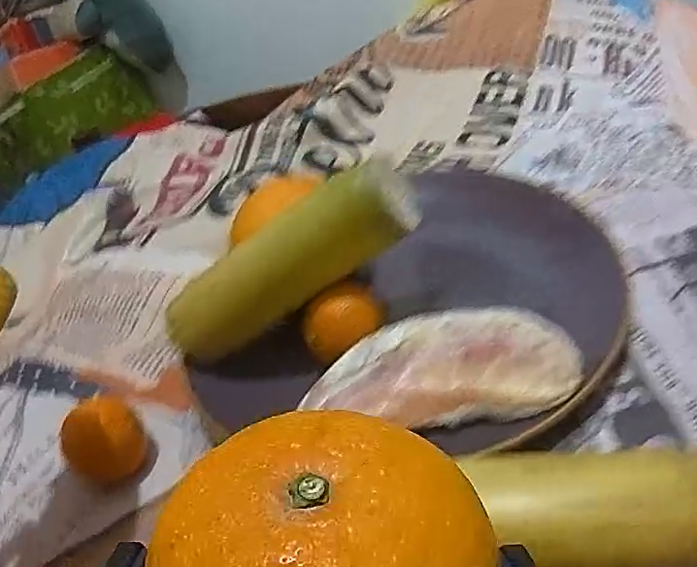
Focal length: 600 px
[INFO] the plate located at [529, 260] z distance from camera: 26.1 cm
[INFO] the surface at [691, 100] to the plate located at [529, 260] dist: 29.5 cm
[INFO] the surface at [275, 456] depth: 9.8 cm
